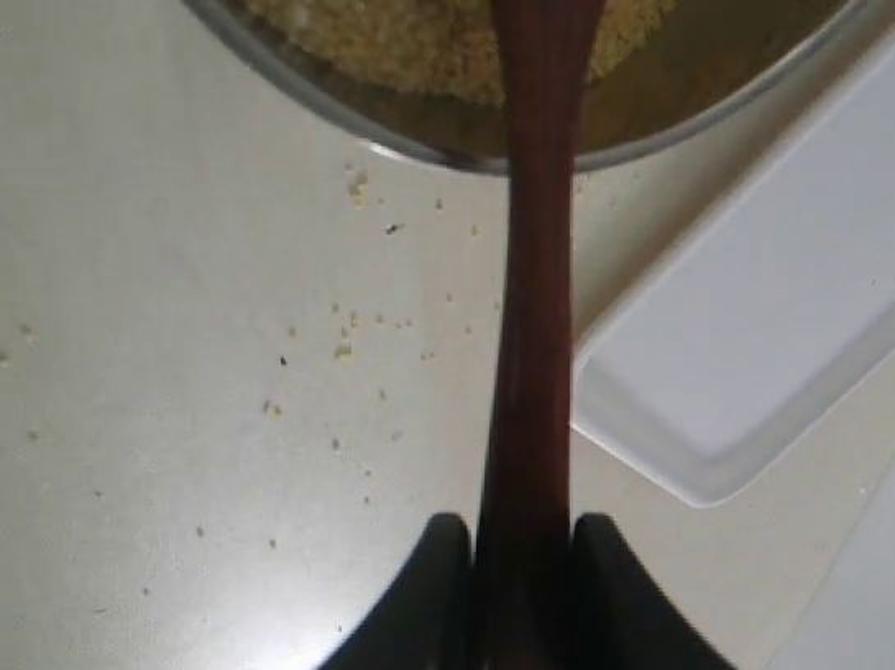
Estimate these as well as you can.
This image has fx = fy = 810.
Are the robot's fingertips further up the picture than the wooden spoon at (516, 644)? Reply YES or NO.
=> YES
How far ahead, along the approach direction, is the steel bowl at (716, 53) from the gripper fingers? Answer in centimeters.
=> 3.4
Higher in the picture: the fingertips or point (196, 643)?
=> the fingertips
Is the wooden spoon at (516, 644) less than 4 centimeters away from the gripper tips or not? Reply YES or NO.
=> YES
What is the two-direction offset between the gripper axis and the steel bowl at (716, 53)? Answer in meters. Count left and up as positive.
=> (-0.031, 0.072)
